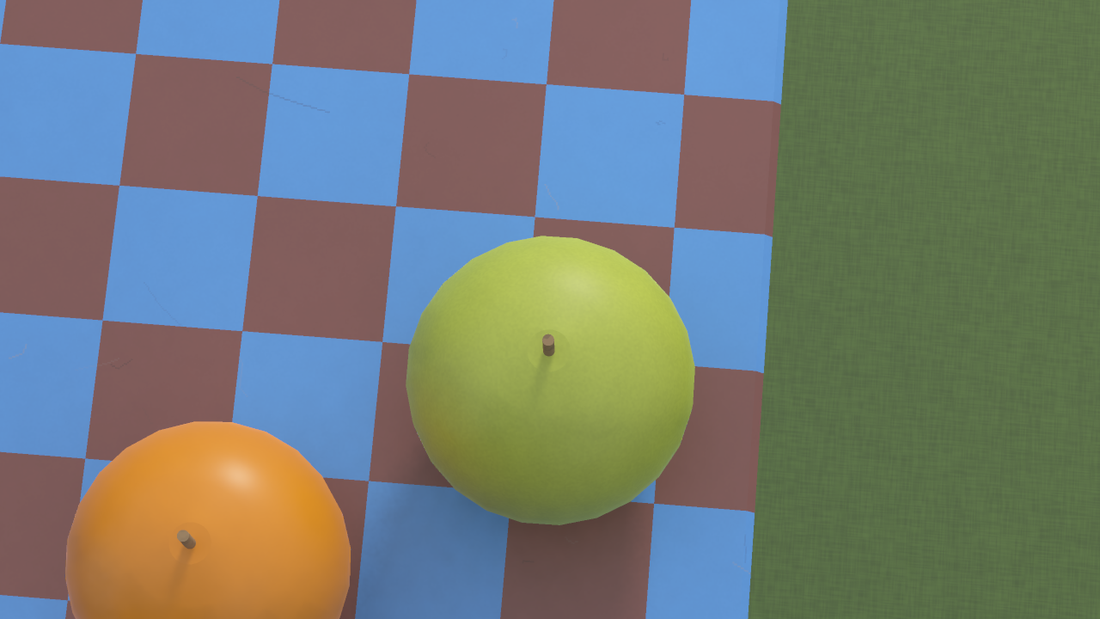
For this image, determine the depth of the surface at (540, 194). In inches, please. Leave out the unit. 24.9
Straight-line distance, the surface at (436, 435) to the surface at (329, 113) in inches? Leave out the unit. 4.0
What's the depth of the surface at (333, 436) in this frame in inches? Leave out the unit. 24.4
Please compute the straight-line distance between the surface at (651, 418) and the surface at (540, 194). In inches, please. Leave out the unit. 3.3
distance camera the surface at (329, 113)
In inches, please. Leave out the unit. 25.1
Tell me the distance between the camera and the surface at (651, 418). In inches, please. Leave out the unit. 22.4
